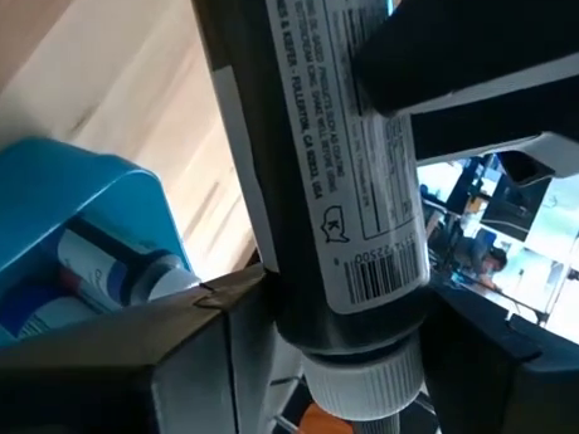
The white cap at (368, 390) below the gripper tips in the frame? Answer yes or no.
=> Yes.
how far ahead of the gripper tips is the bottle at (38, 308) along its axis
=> Around 7.5 cm forward.
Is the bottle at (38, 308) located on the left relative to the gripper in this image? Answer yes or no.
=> Yes.
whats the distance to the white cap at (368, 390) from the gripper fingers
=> approx 3.2 cm
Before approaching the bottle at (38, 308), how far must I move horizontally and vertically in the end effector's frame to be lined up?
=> The gripper should go 14.6 cm left and 6.2 cm down.
